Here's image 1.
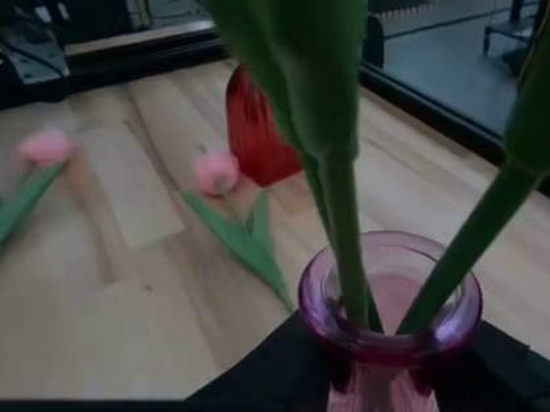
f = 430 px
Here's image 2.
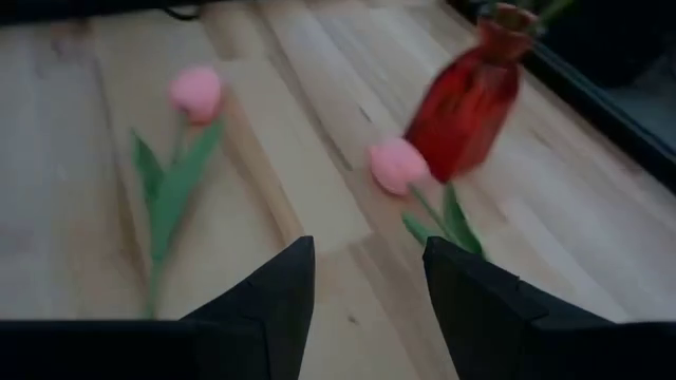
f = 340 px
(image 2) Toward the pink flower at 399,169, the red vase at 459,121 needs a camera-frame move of 37 mm to the left, 31 mm down and 8 mm forward.
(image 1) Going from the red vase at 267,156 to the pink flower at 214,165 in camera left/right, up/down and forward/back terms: 40 mm to the left, 9 mm down and 7 mm back.
